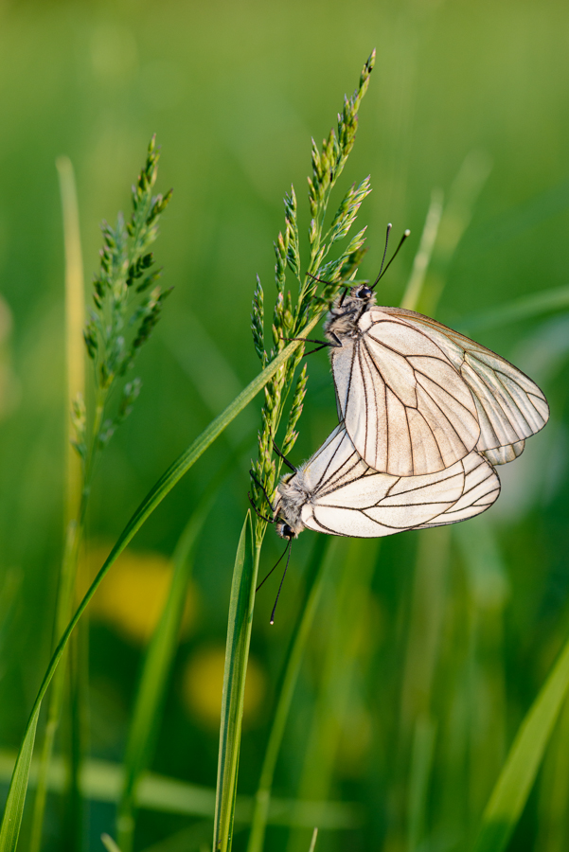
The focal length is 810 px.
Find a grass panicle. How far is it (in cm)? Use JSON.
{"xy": [309, 286], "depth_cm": 10.2}
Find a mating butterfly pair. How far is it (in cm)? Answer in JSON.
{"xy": [407, 427], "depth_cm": 14.1}
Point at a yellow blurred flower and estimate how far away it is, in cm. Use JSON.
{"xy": [134, 593], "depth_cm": 23.6}
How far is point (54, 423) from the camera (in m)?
0.25
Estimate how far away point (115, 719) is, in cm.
21.1
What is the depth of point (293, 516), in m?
0.13
